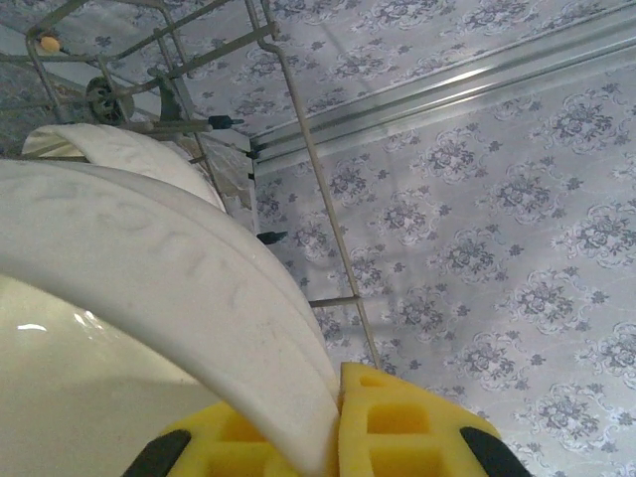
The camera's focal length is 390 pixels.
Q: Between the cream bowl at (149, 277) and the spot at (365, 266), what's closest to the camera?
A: the cream bowl at (149, 277)
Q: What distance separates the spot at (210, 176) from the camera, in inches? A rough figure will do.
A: 16in
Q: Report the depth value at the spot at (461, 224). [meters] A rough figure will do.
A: 0.44m
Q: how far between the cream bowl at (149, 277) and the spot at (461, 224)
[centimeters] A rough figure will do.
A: 43cm
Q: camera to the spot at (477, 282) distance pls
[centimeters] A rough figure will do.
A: 43cm
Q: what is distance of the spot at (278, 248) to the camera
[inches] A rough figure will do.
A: 21in
